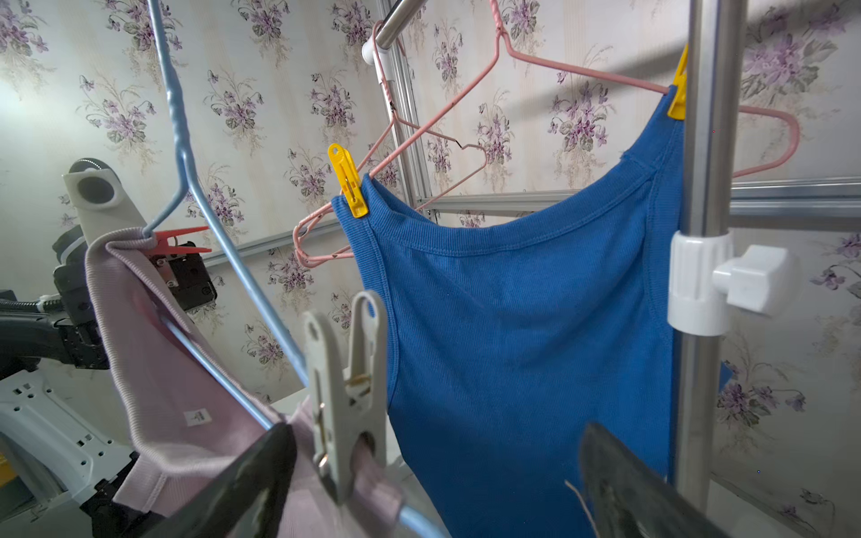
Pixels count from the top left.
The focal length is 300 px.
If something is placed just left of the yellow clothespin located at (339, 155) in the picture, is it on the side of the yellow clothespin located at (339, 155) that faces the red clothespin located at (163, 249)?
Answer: yes
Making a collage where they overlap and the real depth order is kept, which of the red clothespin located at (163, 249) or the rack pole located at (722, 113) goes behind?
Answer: the red clothespin
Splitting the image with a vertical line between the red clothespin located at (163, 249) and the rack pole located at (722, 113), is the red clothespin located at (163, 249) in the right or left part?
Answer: left
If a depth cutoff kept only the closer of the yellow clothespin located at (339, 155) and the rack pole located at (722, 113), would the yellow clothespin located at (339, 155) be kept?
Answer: no
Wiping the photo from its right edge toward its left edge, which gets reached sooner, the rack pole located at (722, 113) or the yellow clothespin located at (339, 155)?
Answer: the rack pole
